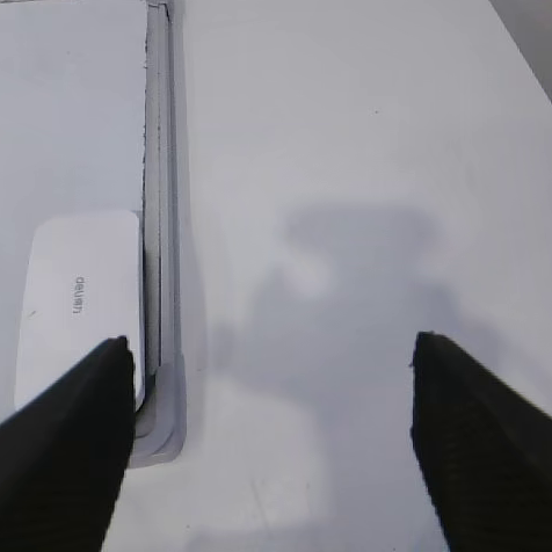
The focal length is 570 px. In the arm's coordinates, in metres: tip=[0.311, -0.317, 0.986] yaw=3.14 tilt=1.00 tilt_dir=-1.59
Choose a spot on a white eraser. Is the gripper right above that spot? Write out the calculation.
White eraser: pixel (85, 268)
Where the gripper would land: (257, 517)
Gap right in the image ~ -0.097 m
Gap up in the image ~ 0.125 m
Image right, in the arm's axes = (cos(yaw), sin(yaw)) = (cos(3.14), sin(3.14)) = (-1.000, 0.002)
Image up, in the arm's axes = (-sin(yaw), cos(yaw)) = (-0.002, -1.000)
Move = gap right * image right + gap up * image up = -0.097 * (-1.000, 0.002) + 0.125 * (-0.002, -1.000) = (0.097, -0.125) m
Target = tip + move = (0.311, -0.317) + (0.097, -0.125) = (0.408, -0.442) m
Distance to move = sqrt(0.097**2 + (-0.125)**2) = 0.158 m
Lined up (within 0.02 m)? 0.158 >= 0.02, so no
